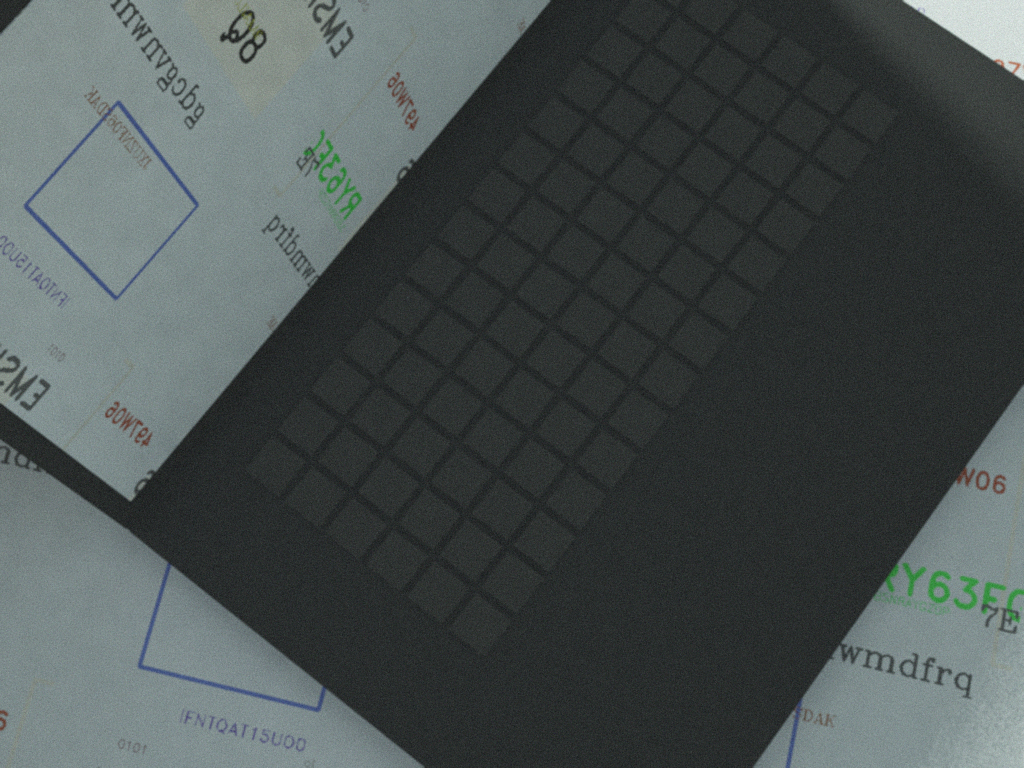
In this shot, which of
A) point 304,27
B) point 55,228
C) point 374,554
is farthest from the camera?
point 374,554

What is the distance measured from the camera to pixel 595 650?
21.60 inches

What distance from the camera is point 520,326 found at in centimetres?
57.8

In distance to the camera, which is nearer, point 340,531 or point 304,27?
point 304,27

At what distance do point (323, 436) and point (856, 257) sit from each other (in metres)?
0.212

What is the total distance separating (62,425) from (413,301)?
0.143 m

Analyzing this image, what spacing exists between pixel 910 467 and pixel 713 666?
0.340 ft

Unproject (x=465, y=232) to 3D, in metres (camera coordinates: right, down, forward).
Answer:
(-0.018, -0.058, 0.587)

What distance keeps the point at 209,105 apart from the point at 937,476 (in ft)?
0.953

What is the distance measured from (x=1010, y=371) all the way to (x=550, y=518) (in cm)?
18.0

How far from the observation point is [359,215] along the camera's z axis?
22.63 inches

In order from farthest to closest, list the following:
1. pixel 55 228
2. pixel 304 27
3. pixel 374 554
1. pixel 374 554
2. pixel 304 27
3. pixel 55 228

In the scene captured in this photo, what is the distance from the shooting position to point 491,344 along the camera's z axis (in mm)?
577

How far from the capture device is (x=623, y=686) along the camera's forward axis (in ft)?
1.789

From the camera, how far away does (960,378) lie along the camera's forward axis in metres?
0.573

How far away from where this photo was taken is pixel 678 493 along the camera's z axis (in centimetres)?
56.3

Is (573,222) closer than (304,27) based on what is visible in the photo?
No

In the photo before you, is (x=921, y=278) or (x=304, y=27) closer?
(x=304, y=27)

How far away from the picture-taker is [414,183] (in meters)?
0.593

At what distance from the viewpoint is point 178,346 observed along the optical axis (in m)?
0.526

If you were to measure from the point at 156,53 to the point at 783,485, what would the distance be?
27.0 centimetres

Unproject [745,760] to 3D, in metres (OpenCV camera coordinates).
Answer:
(0.082, 0.132, 0.539)

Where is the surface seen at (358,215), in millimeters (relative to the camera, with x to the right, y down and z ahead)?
(-57, -63, 574)
